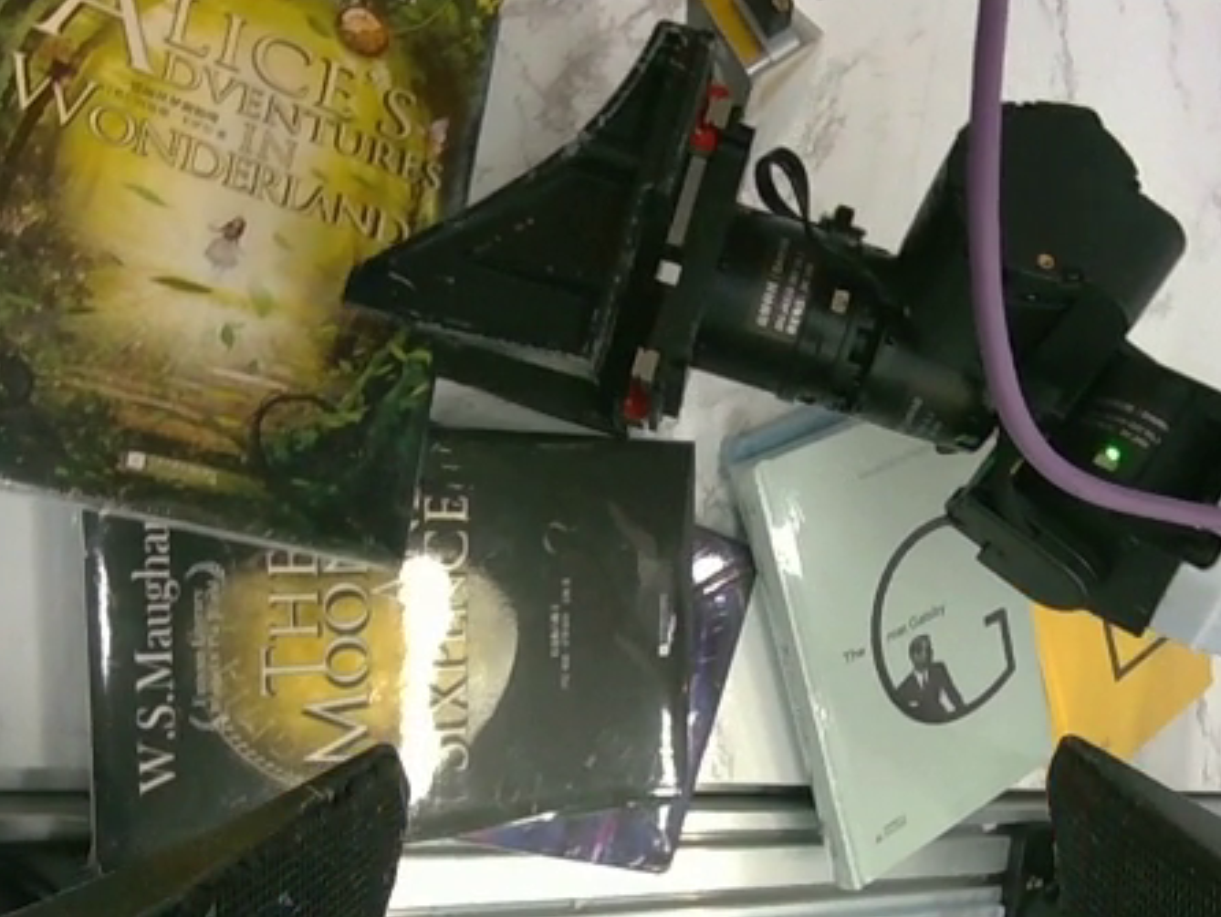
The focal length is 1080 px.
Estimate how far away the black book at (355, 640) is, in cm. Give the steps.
Actual span ≈ 21.2 cm
Edge pixels: (93, 665), (687, 609)
Span in pixels = √((687 - 93)² + (665 - 609)²) = 597 px
Depth = focal length × actual span / span in pixels = 1080 × 21.2 / 597 = 38.4 cm
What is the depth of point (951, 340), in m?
0.326
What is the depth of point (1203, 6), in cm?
63.0
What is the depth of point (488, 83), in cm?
38.3
